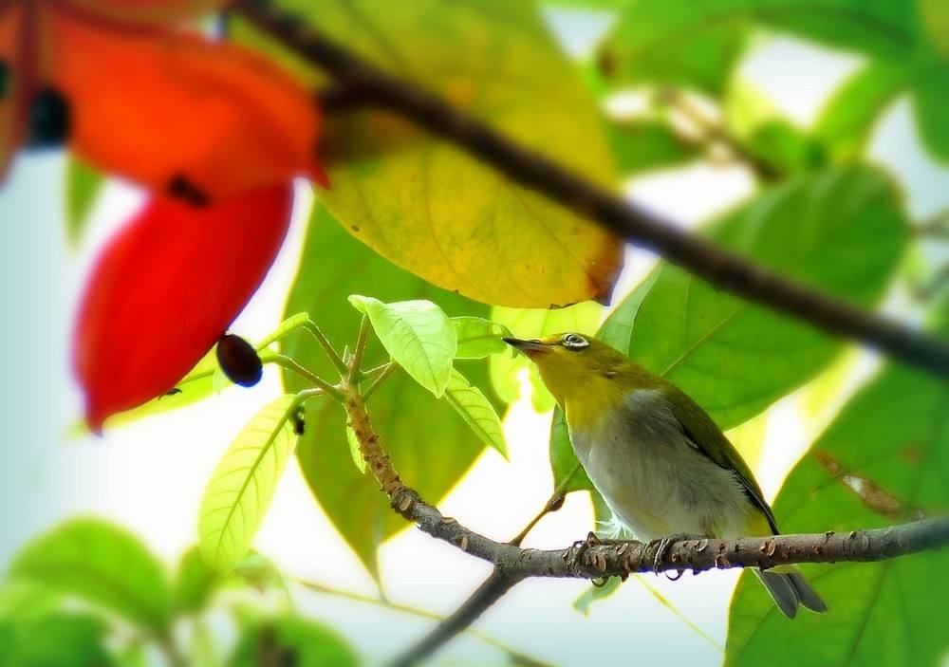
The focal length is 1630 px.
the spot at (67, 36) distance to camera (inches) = 7.5
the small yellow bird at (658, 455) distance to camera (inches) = 16.7
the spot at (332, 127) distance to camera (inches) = 7.5
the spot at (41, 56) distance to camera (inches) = 7.5
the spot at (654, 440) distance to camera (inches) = 16.9
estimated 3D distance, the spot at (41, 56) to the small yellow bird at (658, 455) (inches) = 10.3
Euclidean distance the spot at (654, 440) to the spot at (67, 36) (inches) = 10.4
